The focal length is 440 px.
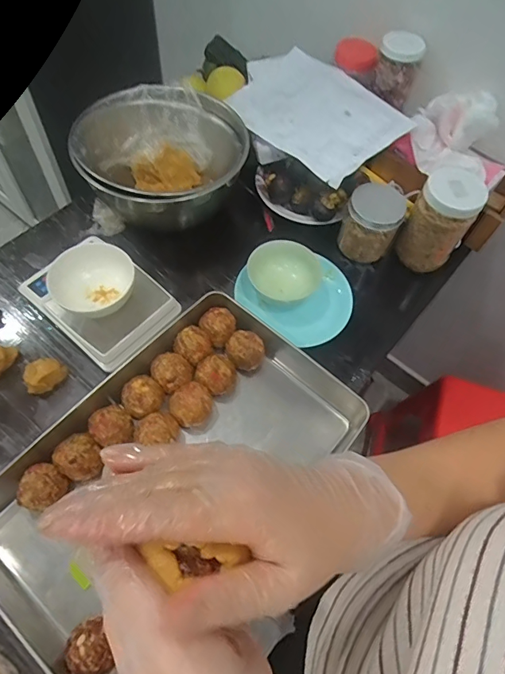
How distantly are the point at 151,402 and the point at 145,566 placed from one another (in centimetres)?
37.9

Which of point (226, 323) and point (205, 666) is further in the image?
point (226, 323)

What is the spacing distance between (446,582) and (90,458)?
42.7cm

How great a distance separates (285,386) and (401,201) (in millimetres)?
358

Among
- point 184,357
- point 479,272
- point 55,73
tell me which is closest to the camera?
point 184,357

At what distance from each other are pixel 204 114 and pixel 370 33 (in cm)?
33.5

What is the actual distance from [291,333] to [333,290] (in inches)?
4.12

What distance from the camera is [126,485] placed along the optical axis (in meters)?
0.219

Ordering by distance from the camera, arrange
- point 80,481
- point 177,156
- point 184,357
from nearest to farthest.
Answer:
point 80,481
point 184,357
point 177,156

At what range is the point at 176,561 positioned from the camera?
0.660 feet

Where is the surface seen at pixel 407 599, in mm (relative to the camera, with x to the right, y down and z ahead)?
(93, 158, 263)

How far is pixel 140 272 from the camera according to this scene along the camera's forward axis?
0.651m

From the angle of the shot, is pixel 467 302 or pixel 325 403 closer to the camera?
pixel 325 403

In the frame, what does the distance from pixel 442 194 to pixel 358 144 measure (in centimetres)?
15.8

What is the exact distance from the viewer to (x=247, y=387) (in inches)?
24.88

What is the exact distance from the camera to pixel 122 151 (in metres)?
0.771

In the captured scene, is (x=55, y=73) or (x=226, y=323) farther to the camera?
(x=55, y=73)

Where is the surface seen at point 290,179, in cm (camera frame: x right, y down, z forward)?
(6.6, -27.5, 76.5)

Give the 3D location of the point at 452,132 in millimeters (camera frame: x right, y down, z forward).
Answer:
(333, -341, 728)

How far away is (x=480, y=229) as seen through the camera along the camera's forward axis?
0.724m

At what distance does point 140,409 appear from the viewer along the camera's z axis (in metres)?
0.570

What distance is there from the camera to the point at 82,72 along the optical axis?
50.83 inches

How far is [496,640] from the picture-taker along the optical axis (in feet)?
0.623
